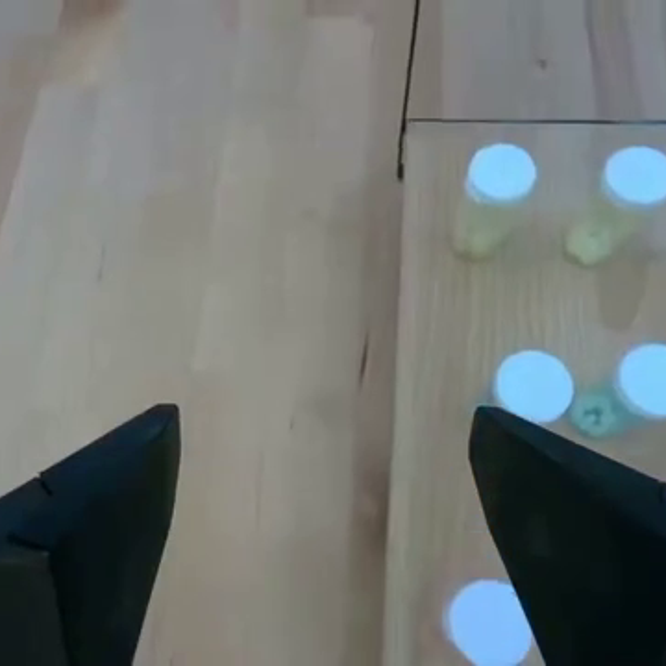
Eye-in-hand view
[request] How far left/right must the TCP travel to sit in line with the bottle at (641, 176)? Use millimeters.
[reply] right 137 mm
[request] Find the distance between the bottle at (641, 176) and the camera. Use millimeters.
[reply] around 236 mm
[request] vertical offset, wrist-cam image, gripper line to the bottle at (641, 176)
Use millimeters.
[reply] up 35 mm
